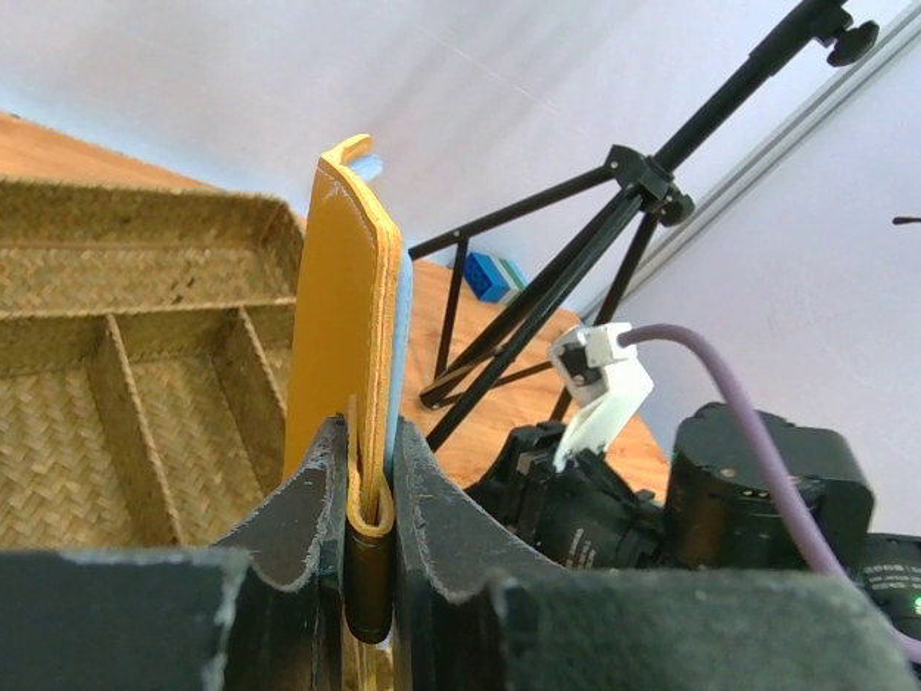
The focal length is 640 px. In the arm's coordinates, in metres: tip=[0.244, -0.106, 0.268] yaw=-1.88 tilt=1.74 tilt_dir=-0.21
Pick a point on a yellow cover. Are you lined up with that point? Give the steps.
Yellow cover: pixel (352, 243)
Spot straight below the gripper: below the picture
Gap right in the picture: about -0.026 m
Gap up in the picture: about 0.015 m
Picture right, in the arm's axes = (cos(yaw), sin(yaw)) = (cos(-1.88), sin(-1.88)) = (-0.304, -0.953)
Picture up, in the arm's axes = (-sin(yaw), cos(yaw)) = (0.953, -0.304)
Move = gap right * picture right + gap up * picture up = -0.026 * (-0.304, -0.953) + 0.015 * (0.953, -0.304) = (0.022, 0.020) m
Target = tip + move = (0.244, -0.106) + (0.022, 0.020) = (0.266, -0.086) m
Length of the move = sqrt(0.022^2 + 0.020^2) = 0.030 m
Lined up (within 0.02 m)? 0.030 >= 0.02, so no
